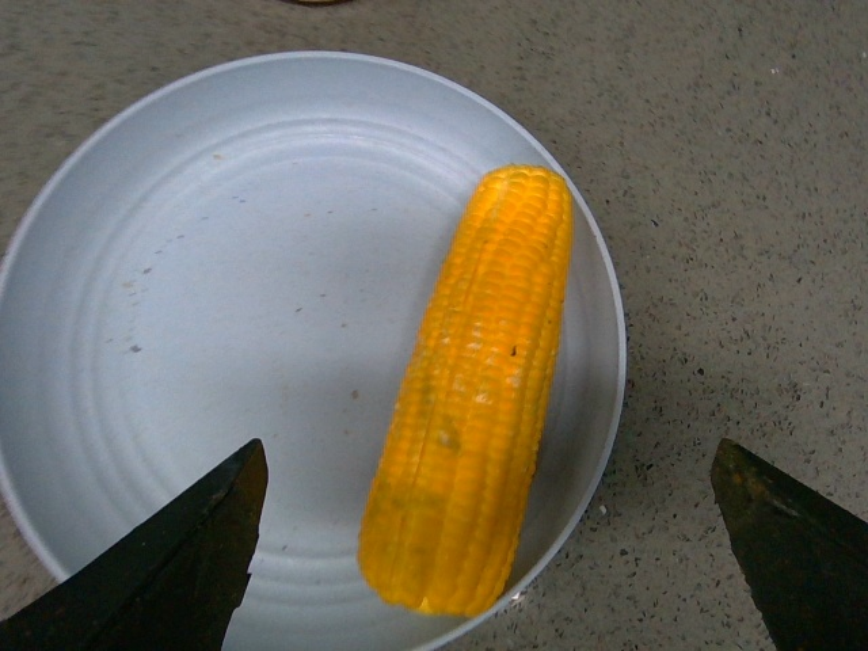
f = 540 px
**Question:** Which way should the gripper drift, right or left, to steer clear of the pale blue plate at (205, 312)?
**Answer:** Right.

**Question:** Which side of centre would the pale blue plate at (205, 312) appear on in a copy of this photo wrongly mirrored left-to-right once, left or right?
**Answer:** Right.

